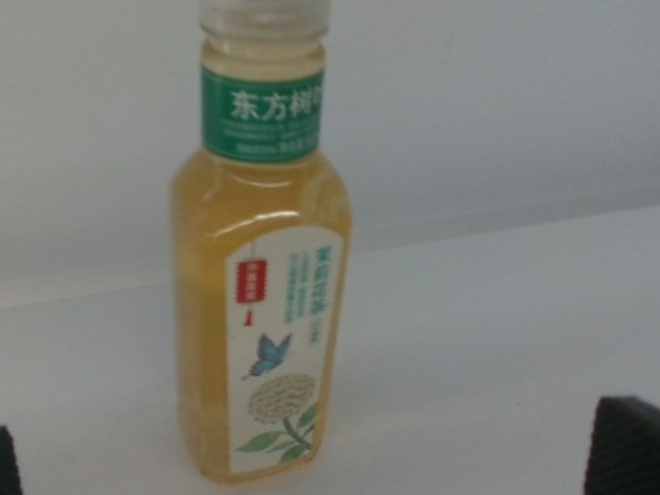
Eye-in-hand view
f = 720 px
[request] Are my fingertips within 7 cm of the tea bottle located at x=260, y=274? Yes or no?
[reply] no
